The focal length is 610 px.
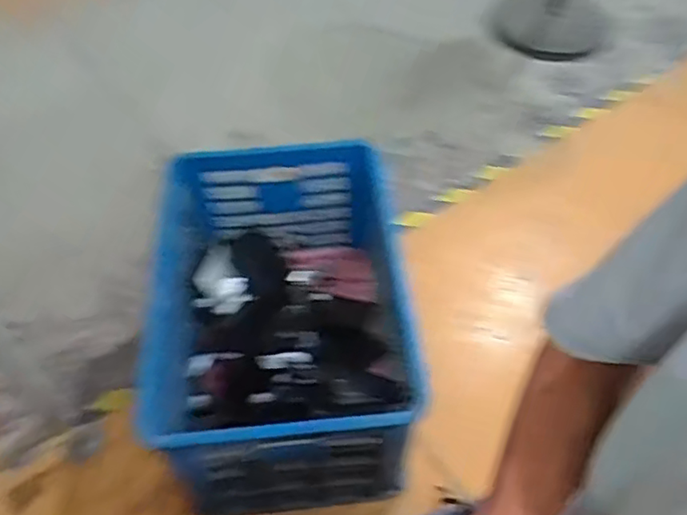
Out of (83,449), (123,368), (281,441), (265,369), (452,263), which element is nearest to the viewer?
(281,441)

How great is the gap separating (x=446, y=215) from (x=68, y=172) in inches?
39.20

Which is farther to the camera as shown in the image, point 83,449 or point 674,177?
point 674,177

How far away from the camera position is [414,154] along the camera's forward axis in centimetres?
174.1

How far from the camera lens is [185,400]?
1106 mm

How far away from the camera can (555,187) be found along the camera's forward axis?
1.630 m

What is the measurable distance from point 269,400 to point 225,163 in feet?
1.615

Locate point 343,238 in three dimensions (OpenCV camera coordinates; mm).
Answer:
(0, -45, 1455)

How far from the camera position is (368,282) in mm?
1442

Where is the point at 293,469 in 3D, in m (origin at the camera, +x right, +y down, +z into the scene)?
(-0.082, 0.351, 1.000)

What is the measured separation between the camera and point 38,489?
1.177 m

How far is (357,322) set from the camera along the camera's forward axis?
120.5 centimetres

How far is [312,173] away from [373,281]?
12.56 inches

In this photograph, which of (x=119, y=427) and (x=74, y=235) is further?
(x=74, y=235)

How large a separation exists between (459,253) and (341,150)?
42.3cm

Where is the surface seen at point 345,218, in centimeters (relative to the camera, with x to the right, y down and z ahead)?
(0.4, -9.1, 142.1)

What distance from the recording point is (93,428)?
1228 millimetres

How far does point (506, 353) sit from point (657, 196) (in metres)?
0.671

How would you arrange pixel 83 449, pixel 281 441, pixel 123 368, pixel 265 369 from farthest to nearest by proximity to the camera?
1. pixel 123 368
2. pixel 83 449
3. pixel 265 369
4. pixel 281 441

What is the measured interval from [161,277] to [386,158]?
2.330 ft

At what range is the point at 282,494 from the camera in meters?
1.080

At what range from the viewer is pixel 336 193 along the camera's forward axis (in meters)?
1.365

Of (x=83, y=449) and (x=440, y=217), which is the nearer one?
(x=83, y=449)
